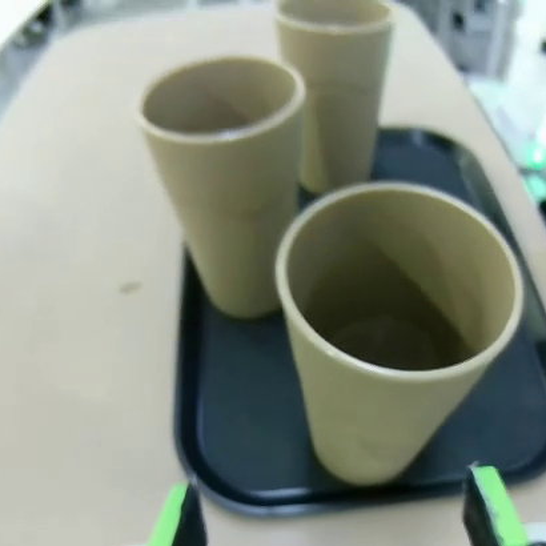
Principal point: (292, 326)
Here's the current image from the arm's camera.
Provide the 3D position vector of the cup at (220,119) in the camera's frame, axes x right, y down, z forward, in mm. (-43, -127, 278)
